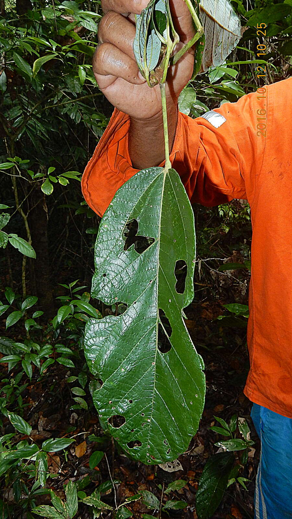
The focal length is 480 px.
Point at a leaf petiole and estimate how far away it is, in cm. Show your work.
Position in the image: (165, 127)
Edge pixels: (162, 83), (167, 171)
Apparent size = √((167 − 162)² + (171 − 83)²) = 88 px
True size ≈ 8.5 cm
Distance from the camera = focal length × true size ÷ apparent size = 480 × 8.5 ÷ 88 = 46.4 cm
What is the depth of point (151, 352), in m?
0.474
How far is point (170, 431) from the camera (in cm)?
46.7
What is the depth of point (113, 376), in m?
0.479
